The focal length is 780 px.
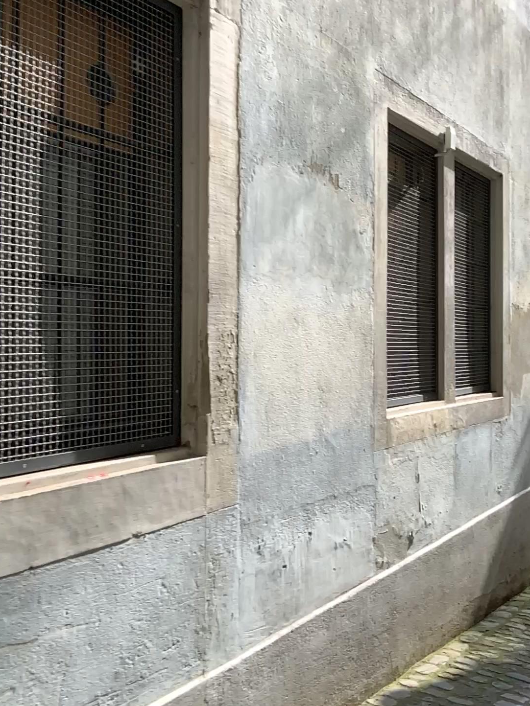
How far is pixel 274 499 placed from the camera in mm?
2507

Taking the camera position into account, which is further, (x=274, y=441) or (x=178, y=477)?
(x=274, y=441)

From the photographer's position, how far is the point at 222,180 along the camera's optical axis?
2.23 metres

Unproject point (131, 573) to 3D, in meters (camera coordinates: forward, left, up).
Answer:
(1.96, 0.33, -0.54)

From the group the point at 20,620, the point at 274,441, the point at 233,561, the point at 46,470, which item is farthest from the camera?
the point at 274,441

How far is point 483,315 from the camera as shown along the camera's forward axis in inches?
177

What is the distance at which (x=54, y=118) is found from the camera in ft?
6.43

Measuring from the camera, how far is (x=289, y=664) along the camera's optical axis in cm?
255

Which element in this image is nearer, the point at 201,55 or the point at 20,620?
the point at 20,620

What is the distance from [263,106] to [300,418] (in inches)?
40.0

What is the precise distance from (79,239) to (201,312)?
42cm

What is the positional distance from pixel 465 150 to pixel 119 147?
2423 mm

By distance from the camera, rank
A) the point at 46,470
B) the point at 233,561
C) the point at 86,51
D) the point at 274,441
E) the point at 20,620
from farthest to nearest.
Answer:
the point at 274,441, the point at 233,561, the point at 86,51, the point at 46,470, the point at 20,620

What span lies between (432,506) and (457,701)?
892 millimetres

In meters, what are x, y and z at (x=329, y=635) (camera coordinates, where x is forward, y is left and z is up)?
(2.78, -0.23, -0.99)

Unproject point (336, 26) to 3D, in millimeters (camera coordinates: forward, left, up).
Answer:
(2806, -261, 1194)

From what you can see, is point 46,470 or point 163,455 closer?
point 46,470

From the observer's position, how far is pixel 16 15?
1.89m

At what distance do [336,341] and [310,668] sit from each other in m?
1.12

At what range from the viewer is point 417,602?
3452 mm

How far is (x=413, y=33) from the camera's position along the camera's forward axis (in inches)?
134

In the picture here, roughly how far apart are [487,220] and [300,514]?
8.39 ft

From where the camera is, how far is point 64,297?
189 cm
